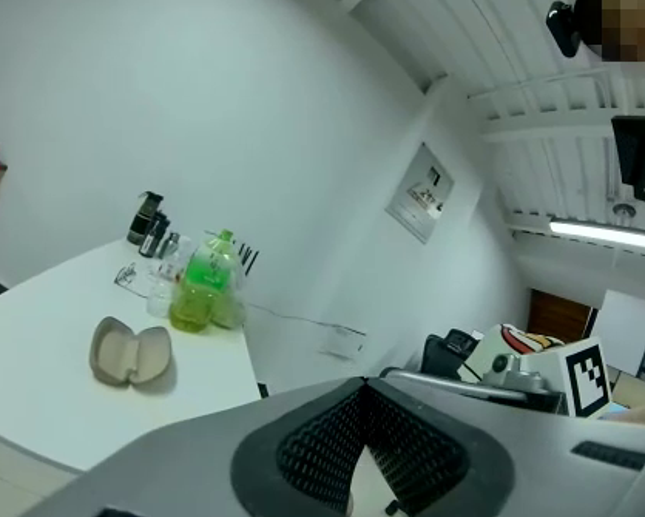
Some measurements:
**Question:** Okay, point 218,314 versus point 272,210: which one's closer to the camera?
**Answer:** It's point 218,314.

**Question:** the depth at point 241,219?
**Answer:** Roughly 1.30 m.

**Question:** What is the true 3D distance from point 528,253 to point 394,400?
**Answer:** About 3.80 m.

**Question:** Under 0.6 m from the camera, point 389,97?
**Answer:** No

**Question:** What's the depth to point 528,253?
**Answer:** Close to 2.55 m.

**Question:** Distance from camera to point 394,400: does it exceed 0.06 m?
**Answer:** Yes

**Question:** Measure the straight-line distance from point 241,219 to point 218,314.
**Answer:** About 0.71 m.

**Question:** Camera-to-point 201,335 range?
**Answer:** Depth: 0.62 m.

